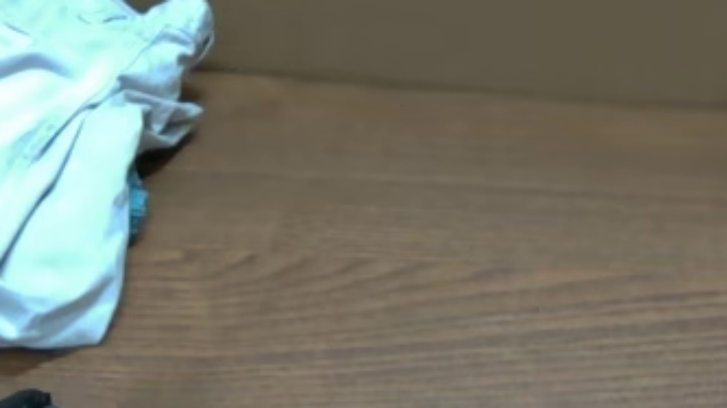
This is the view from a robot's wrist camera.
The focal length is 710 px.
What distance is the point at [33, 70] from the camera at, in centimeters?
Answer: 40.2 cm
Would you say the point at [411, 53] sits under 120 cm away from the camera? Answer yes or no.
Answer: yes
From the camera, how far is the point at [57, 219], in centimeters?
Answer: 34.2 cm
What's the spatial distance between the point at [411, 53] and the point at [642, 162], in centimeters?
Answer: 21.0 cm
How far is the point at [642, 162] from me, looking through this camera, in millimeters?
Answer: 531 mm
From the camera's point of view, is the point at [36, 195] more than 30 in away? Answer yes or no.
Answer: no
